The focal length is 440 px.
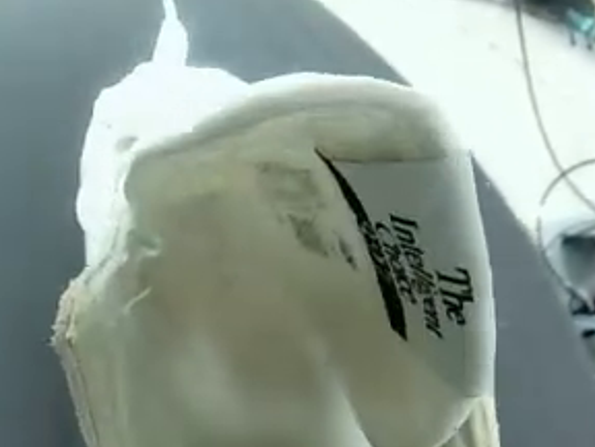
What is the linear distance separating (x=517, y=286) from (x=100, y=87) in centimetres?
28.5

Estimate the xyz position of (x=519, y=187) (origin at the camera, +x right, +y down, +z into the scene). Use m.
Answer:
(0.159, -0.035, 0.282)

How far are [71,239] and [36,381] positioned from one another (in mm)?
74

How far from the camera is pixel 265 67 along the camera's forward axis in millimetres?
305

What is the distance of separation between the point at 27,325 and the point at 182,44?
0.788 ft

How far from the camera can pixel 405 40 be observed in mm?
389

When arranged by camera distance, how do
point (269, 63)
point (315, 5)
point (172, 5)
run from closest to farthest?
point (269, 63)
point (172, 5)
point (315, 5)

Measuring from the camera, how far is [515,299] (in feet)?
0.72

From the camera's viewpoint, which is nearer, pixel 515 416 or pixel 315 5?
pixel 515 416

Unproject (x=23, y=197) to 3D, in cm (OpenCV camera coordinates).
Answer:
(-14.5, -2.1, 20.5)

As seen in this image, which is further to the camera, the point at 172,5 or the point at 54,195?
the point at 172,5

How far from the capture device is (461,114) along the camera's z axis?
12.63 inches

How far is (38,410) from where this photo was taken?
14.0 cm

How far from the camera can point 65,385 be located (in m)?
0.15

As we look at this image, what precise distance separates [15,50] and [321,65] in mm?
252

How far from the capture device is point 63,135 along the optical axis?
23.8 centimetres

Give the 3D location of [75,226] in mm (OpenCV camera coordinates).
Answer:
(-108, -2, 197)

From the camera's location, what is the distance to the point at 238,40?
0.33 m

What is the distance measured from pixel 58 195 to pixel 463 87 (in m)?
0.33

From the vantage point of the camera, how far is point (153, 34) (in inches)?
12.77

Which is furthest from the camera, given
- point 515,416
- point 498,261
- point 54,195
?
point 498,261

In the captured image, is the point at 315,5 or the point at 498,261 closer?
the point at 498,261

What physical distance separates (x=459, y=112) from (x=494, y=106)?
54 millimetres
